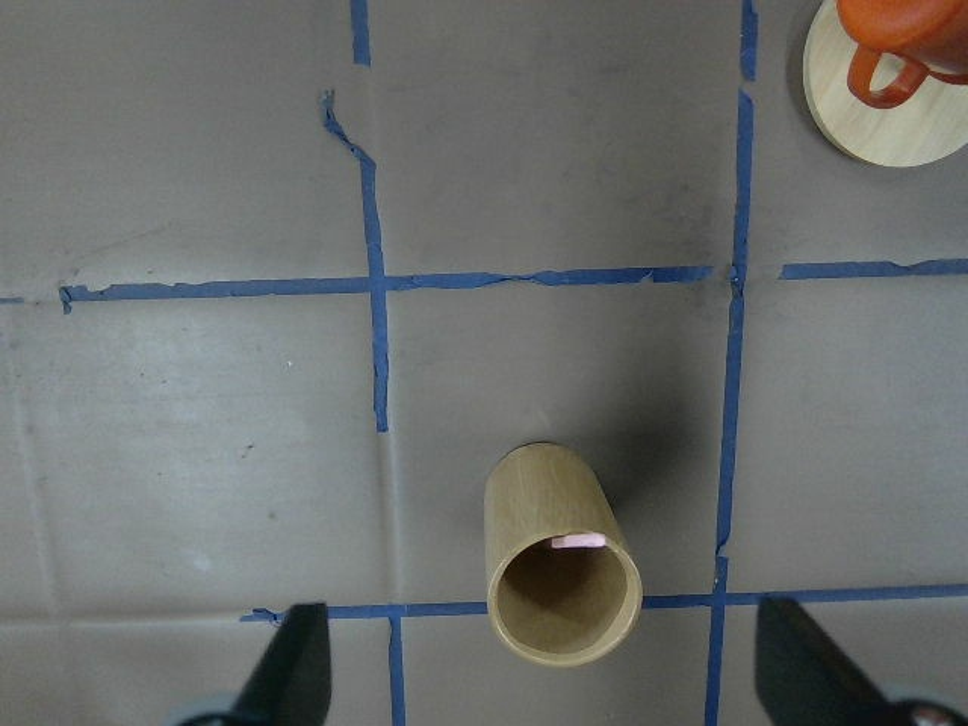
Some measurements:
Is the wooden tumbler located at [561, 584] sitting left or right of the fingertips?
right
Is it an upward or downward move in the gripper's image to point at the orange mug located at [908, 38]?
up
on the wrist cam picture how far up or down is the round wooden stand located at [868, 138] from where the fingers aim
Answer in centimetres. Round it. Digits only. Count up as positive.
17
How much more must the gripper move forward for its fingers to be level with the orange mug located at [908, 38] in centimetres? Round it. Digits only.
14
Relative to the TCP, is the orange mug located at [908, 38] off to the right? Return a boolean.
True
